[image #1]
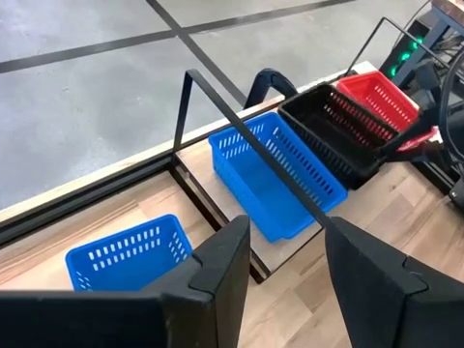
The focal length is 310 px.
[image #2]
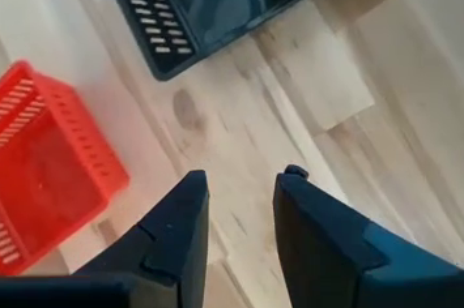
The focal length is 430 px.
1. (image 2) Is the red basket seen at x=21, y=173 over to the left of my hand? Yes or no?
Yes.
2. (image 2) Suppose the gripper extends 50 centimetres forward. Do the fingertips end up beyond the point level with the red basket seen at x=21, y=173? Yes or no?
Yes.
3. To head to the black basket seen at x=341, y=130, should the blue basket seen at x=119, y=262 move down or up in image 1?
Up.
